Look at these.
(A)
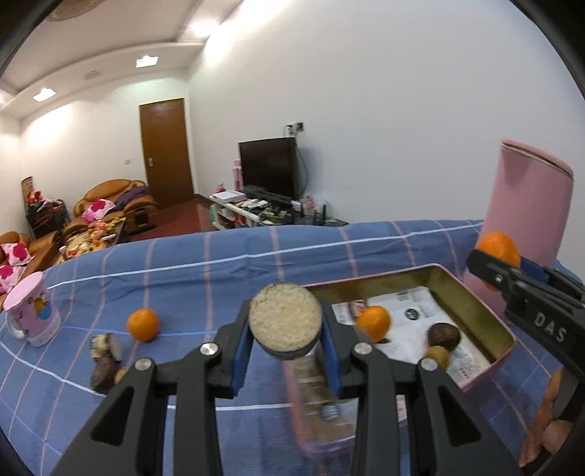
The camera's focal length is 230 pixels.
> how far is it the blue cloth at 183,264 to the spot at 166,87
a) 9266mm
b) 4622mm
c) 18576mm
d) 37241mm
b
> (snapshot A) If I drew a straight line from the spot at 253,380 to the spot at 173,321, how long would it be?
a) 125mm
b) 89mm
a
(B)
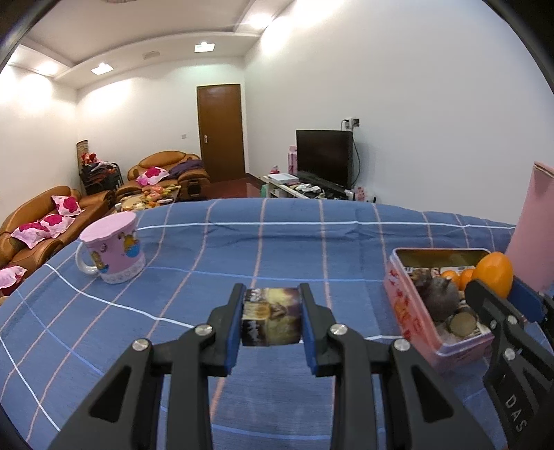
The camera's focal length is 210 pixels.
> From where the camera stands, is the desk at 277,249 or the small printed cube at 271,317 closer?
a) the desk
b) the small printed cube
b
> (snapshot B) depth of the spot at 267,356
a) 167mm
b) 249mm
a
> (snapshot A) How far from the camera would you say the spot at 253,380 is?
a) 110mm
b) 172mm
b
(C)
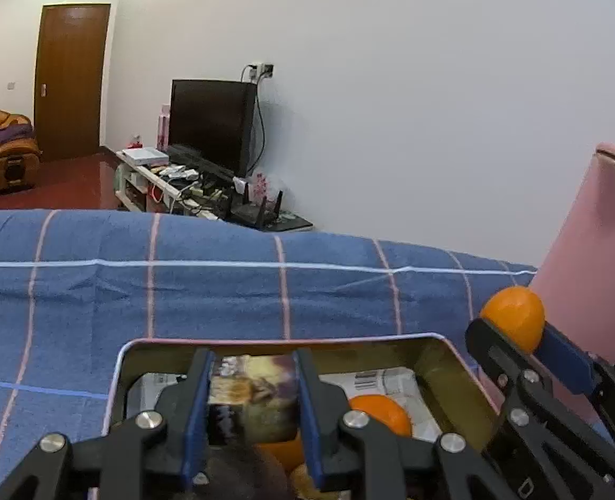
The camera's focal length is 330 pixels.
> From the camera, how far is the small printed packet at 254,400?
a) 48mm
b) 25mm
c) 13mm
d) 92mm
d
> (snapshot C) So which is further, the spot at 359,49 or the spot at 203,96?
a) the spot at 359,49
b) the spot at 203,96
b
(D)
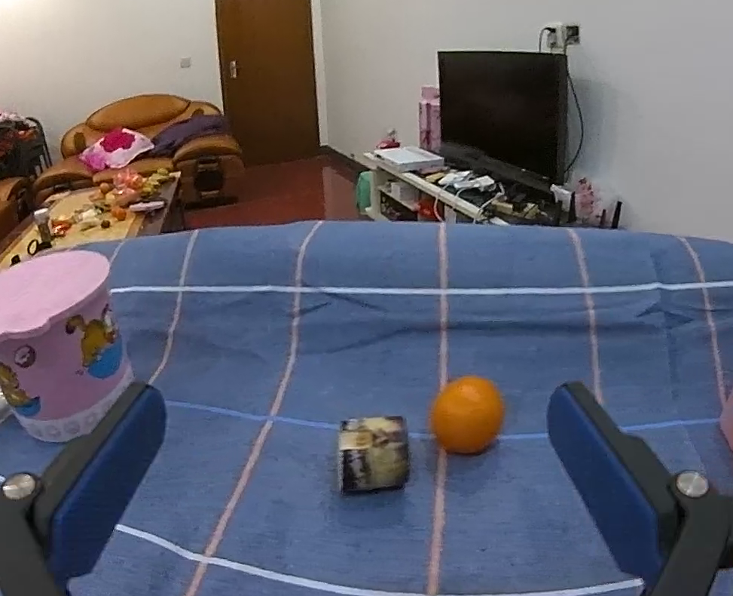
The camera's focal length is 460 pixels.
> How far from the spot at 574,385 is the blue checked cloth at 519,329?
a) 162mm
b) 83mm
a
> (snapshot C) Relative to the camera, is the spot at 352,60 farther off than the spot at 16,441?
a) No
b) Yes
b
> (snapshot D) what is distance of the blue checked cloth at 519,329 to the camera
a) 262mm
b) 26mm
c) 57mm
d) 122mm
a
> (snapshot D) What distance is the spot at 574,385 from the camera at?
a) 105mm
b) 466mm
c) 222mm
a
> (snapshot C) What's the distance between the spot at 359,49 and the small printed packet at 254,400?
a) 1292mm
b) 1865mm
a
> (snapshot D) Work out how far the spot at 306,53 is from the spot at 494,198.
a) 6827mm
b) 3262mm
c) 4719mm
b
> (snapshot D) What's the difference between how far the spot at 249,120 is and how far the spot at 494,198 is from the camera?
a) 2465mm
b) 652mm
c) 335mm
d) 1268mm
a
